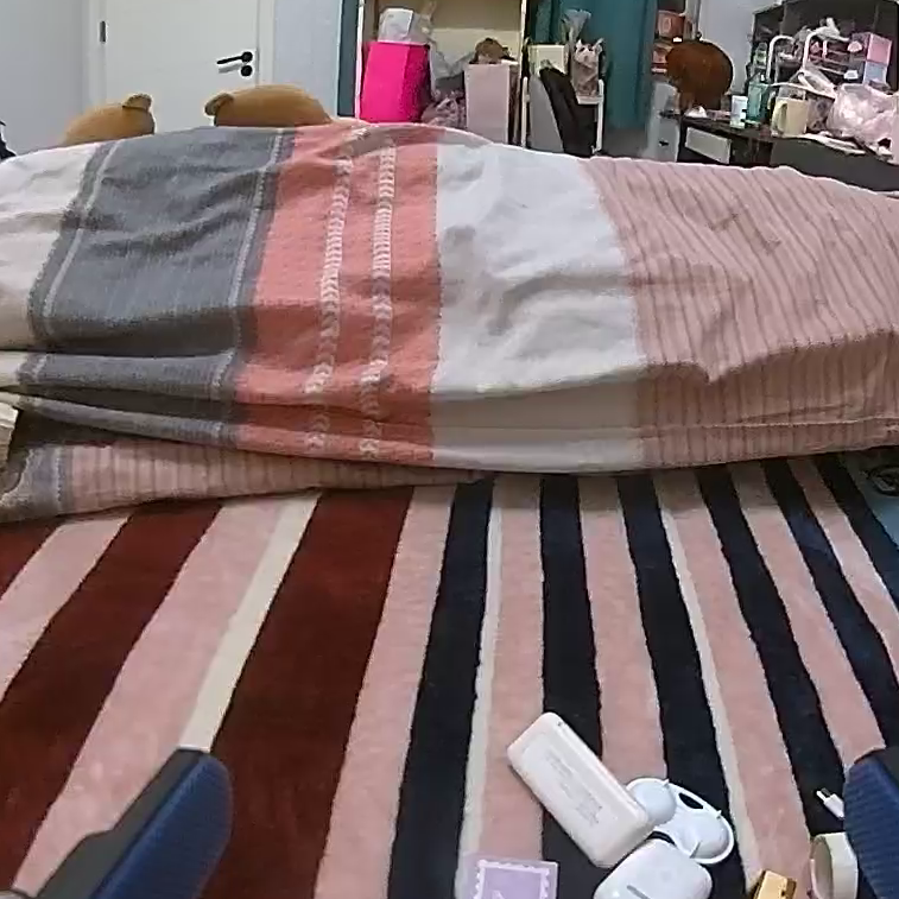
Moving the white earbud case at (652, 897) over to the tape roll requires a horizontal shift in the frame to the right.
Left/right direction to push the tape roll to the white oblong case at (578, 786): left.
